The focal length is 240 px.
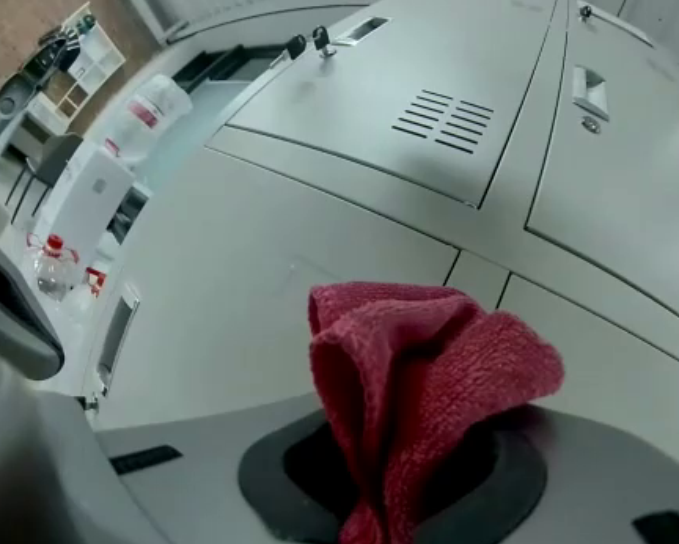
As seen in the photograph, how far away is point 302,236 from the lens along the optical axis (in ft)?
0.51

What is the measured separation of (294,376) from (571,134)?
0.27 meters

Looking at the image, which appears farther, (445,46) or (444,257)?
(445,46)

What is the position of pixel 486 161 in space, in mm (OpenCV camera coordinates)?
(98, -78, 133)

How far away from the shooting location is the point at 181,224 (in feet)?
0.65

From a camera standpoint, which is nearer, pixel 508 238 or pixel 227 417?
pixel 508 238

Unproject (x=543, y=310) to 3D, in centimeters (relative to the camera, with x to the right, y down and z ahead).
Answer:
(10.9, 2.2, 9.8)

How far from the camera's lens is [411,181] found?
146 mm

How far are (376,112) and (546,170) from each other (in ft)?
0.46

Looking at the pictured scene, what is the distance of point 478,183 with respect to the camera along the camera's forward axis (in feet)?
0.43

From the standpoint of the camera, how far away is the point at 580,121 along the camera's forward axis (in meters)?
0.12

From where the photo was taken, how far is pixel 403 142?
0.514 ft

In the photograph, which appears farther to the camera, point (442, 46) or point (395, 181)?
point (442, 46)

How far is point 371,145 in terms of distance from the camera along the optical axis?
163 mm

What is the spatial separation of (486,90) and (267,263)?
232 millimetres

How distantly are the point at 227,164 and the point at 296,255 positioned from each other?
124 mm

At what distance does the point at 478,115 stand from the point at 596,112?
0.14 m

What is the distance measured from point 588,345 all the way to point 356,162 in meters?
0.19

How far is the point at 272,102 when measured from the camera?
0.710 feet

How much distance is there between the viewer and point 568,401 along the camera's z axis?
0.08 meters

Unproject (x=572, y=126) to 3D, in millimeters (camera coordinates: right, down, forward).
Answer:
(190, -128, 120)
